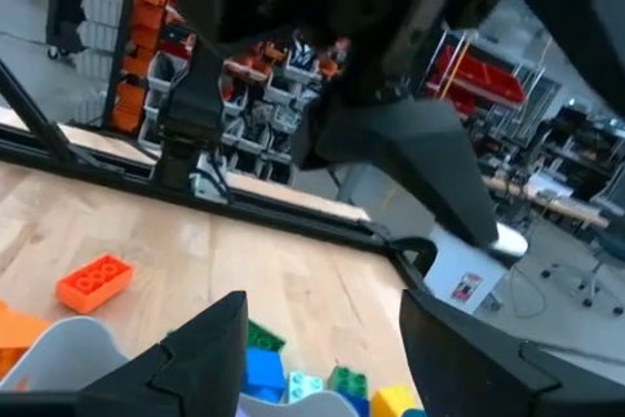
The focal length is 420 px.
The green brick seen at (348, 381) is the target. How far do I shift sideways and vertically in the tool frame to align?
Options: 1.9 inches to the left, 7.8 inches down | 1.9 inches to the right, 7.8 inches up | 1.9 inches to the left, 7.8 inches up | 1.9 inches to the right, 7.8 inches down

1.9 inches to the right, 7.8 inches down

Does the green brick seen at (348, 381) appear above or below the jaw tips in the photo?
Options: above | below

below

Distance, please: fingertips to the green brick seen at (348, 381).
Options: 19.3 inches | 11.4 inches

11.4 inches

